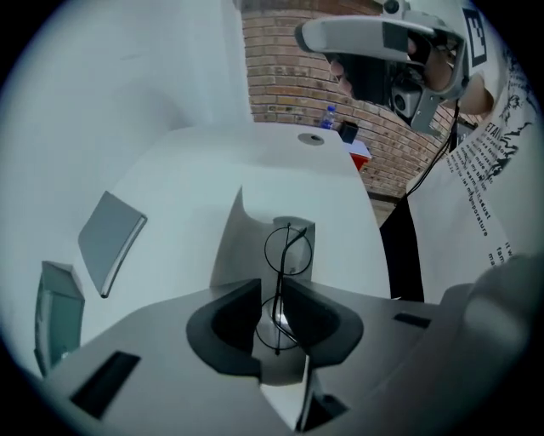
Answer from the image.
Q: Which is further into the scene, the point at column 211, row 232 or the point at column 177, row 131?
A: The point at column 177, row 131 is deeper.
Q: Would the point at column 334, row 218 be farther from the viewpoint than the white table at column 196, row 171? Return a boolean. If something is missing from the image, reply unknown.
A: False
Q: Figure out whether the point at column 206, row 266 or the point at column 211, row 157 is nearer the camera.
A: I'd say the point at column 206, row 266.
